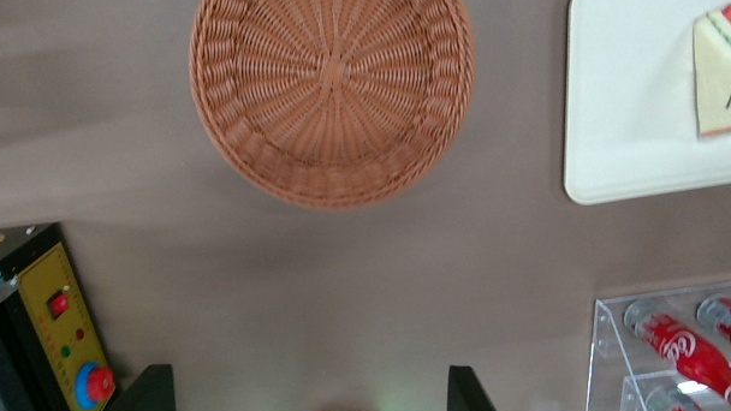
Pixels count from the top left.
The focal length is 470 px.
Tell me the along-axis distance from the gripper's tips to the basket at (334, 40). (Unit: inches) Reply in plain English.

That'd be 14.9 inches.

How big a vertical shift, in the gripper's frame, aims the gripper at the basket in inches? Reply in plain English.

7.6 inches up.

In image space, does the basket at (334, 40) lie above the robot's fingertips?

Yes.

